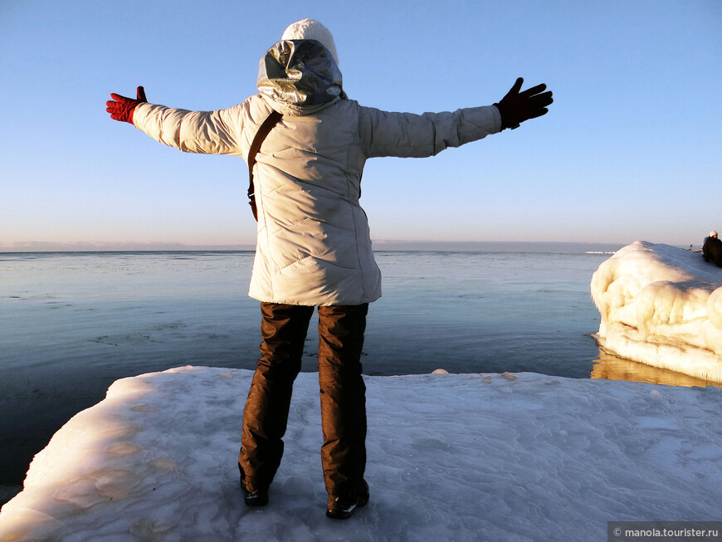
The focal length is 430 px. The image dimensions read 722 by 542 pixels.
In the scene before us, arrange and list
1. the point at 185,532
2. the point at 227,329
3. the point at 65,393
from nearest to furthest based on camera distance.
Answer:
the point at 185,532 < the point at 65,393 < the point at 227,329

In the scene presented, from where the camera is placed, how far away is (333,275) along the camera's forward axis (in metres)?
2.06

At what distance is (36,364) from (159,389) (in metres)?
4.42

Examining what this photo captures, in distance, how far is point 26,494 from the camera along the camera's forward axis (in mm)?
2111

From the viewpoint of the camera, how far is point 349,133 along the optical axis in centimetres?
210

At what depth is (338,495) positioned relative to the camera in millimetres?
2037

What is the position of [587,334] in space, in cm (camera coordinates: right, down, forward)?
(555, 154, 1051)

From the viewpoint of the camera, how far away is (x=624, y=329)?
9141mm

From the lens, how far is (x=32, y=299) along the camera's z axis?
1355cm

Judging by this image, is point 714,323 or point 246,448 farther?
point 714,323

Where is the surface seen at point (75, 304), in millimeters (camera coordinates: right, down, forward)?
(-8395, 975, 12617)

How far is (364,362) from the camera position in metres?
7.60

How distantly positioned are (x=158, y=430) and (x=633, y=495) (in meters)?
2.98

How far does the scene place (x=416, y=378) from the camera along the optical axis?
507cm

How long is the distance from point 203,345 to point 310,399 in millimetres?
4920

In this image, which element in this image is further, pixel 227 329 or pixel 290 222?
pixel 227 329

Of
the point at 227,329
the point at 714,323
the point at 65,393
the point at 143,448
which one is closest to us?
the point at 143,448

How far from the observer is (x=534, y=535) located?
2010 mm

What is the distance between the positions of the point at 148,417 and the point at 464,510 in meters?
2.29

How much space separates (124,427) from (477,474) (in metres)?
2.29

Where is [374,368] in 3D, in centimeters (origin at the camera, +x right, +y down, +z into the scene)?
(23, 165, 729)

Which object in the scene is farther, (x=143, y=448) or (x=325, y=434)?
(x=143, y=448)

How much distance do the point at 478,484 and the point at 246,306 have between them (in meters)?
11.2
